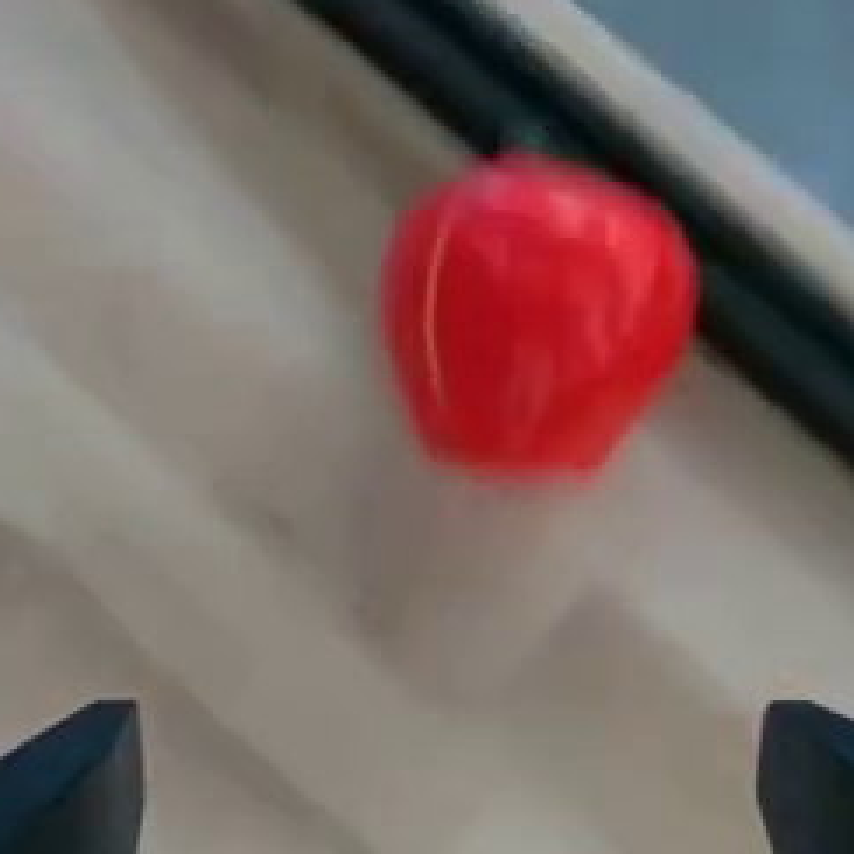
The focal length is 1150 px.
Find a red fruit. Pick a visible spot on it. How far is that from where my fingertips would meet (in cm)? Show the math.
Where the fingertips would meet: pixel (489, 751), depth ≈ 10.9 cm
Red fruit: pixel (540, 278), depth ≈ 19.9 cm
Forward = object depth - fingertip depth = 19.9 - 10.9 = 9.0 cm
Right of the fingertips ≈ 1.8 cm
Down from the fingertips ≈ -6.7 cm
Distance = sqrt(forward^2 + right^2 + down^2) = sqrt(9.0^2 + 1.8^2 + (-6.7)^2) = 11.4 cm
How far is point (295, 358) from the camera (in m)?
0.25
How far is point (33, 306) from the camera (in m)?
0.25
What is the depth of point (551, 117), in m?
0.24
